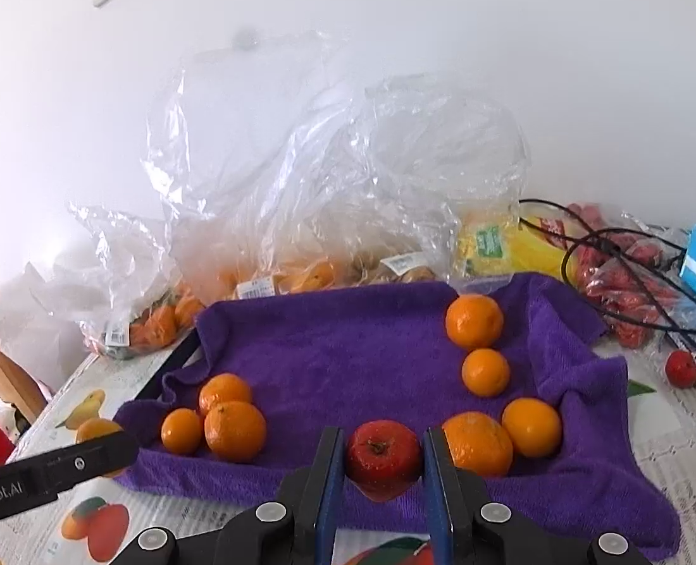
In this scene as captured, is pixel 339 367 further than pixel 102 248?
No

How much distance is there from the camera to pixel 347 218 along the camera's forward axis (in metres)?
0.35

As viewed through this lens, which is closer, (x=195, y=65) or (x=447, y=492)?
(x=447, y=492)

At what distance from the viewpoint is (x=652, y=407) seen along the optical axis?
0.18m

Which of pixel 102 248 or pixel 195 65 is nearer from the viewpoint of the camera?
pixel 195 65

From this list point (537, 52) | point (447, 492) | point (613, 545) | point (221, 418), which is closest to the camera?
point (613, 545)

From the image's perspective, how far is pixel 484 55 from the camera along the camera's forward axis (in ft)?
1.16

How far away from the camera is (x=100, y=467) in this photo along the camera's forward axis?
14.3 cm

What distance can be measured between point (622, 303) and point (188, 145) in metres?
0.37

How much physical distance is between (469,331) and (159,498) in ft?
0.85

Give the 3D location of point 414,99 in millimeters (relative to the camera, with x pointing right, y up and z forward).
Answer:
(42, 127, 244)

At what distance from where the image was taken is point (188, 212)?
237mm

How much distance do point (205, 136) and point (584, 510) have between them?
14.15 inches

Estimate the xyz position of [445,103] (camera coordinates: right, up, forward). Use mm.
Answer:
(60, 120, 232)

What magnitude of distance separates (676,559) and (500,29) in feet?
1.54

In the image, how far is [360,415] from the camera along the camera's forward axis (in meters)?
0.26

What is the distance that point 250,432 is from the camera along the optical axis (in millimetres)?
233

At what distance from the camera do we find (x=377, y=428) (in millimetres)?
109

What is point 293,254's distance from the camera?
14.92 inches

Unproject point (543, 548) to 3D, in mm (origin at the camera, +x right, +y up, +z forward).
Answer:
(36, -49, 54)

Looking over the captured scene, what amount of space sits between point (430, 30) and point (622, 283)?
1.042ft

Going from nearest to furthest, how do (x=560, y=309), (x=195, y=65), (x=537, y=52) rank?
1. (x=560, y=309)
2. (x=195, y=65)
3. (x=537, y=52)

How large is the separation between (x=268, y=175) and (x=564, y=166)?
1.060 feet
